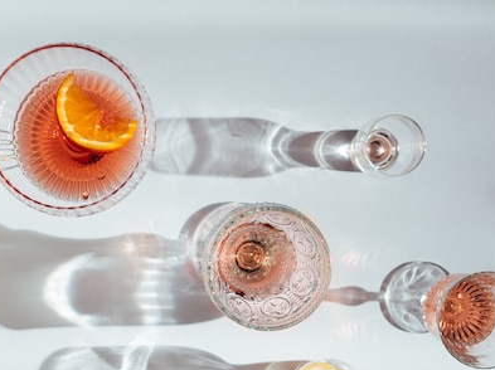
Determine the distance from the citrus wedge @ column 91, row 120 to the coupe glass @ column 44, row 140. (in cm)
3.5 centimeters.
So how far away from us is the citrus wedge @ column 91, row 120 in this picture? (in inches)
22.7 inches.
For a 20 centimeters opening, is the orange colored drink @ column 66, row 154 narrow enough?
Yes.
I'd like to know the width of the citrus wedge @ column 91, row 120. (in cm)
3.4 centimeters.
